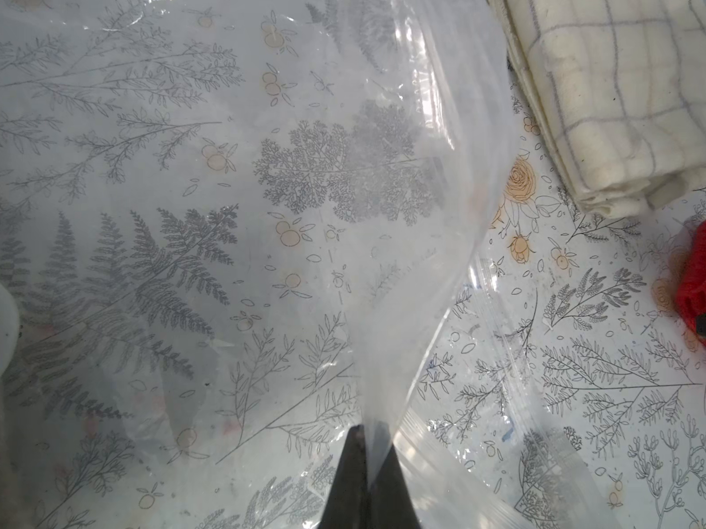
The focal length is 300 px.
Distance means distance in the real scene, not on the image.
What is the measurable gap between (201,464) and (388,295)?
12.6 centimetres

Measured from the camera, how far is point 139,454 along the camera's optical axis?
0.143 meters

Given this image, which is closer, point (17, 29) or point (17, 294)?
point (17, 294)

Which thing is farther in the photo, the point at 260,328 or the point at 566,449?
the point at 566,449

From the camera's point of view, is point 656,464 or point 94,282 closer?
point 94,282

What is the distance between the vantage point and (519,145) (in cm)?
24.0

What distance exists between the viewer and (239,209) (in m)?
0.178

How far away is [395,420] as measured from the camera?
0.173 meters

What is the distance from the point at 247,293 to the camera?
16.9 centimetres

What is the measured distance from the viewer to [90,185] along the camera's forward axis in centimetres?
16.3

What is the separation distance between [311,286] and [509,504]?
0.171m

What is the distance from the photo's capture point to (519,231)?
22.1cm

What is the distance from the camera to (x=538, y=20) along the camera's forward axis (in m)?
0.220

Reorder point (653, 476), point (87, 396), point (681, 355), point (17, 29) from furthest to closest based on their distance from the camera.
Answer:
point (681, 355)
point (653, 476)
point (17, 29)
point (87, 396)

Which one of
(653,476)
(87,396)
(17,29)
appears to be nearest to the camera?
(87,396)

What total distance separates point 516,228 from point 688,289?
155 mm

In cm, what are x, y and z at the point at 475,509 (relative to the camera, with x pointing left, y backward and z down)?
(-7.1, -17.1, 13.4)

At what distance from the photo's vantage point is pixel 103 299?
0.502 feet

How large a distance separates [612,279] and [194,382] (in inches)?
11.86

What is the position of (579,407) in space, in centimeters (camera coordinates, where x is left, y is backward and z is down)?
(-15.6, -20.1, 9.2)

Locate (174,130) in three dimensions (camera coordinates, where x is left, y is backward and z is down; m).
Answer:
(0.103, -0.179, -0.073)

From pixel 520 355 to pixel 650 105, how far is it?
0.700ft

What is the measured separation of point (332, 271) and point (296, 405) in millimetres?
73
